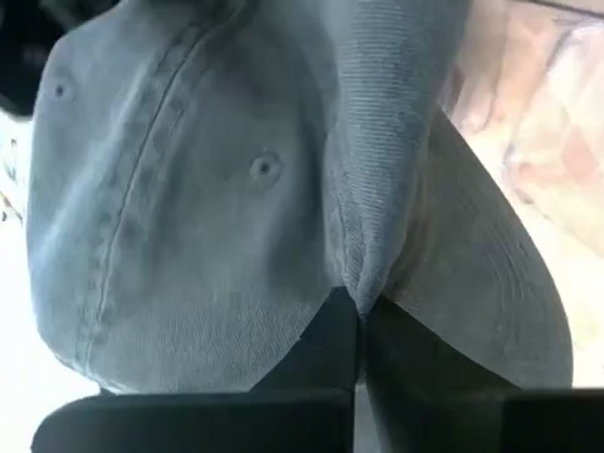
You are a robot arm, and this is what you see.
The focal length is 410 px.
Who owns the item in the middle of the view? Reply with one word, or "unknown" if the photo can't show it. unknown
which is deeper the surface at (x=583, y=201) or the brim located at (x=488, y=274) the surface at (x=583, y=201)
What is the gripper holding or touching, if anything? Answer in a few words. A grey baseball cap
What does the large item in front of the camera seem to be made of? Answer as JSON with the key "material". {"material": "fabric"}
Please determine whether the surface at (x=223, y=335) is closer to the camera than the surface at (x=50, y=425). no
